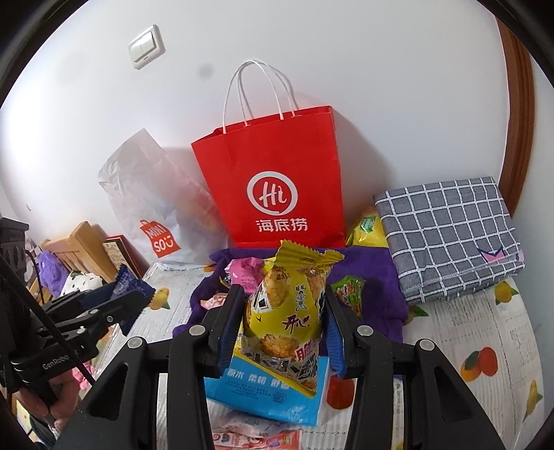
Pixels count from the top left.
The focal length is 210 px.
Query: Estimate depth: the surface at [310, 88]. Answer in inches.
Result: ~12.3 inches
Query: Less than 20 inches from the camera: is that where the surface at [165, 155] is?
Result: Yes
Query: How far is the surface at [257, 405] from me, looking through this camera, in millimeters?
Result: ~182 millimeters
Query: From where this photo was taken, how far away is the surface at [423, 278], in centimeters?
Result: ~28.3 centimeters
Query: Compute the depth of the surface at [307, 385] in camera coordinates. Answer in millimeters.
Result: ~95 millimeters
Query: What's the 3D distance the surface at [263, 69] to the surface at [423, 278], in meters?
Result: ~0.448 meters
